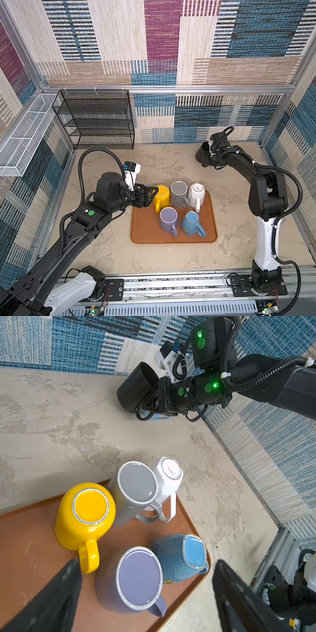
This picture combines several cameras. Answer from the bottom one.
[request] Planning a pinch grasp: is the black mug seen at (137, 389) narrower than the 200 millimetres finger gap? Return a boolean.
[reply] true
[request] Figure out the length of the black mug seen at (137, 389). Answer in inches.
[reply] 5.1
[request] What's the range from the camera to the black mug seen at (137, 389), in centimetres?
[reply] 44.4
